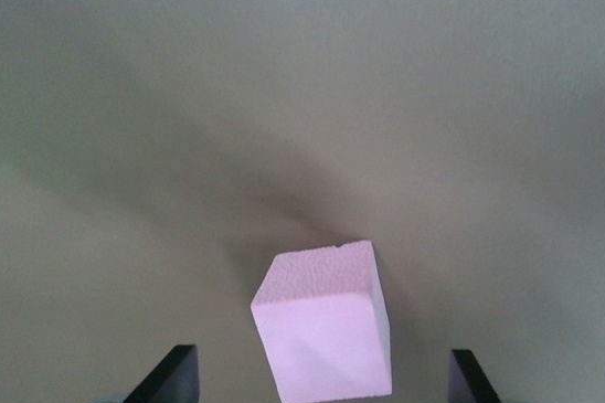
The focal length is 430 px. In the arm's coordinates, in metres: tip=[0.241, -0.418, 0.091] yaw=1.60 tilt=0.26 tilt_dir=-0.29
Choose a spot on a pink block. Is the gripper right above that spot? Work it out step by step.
Pink block: at (319, 314)
Where the gripper would land: (334, 322)
Offset right in the image ≈ -0.006 m
Offset up in the image ≈ 0.004 m
Image right, in the arm's axes = (cos(yaw), sin(yaw)) = (cos(1.60), sin(1.60)) = (-0.029, 1.000)
Image up, in the arm's axes = (-sin(yaw), cos(yaw)) = (-1.000, -0.029)
Move = offset right × image right + offset up × image up = -0.006 × (-0.029, 1.000) + 0.004 × (-1.000, -0.029) = (-0.004, -0.006) m
Goal = tip + move = (0.241, -0.418) + (-0.004, -0.006) = (0.237, -0.424) m
Distance to move = √((-0.004)² + (-0.006)²) = 0.007 m
Lined up (within 0.02 m)? 0.007 < 0.02, so yes
